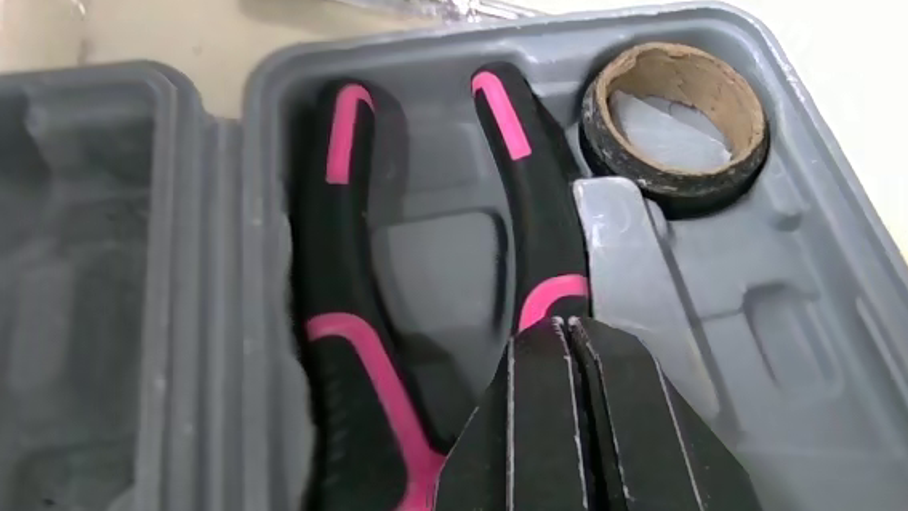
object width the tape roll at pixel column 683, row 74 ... 3.9 cm
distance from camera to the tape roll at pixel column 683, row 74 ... 13.9 cm
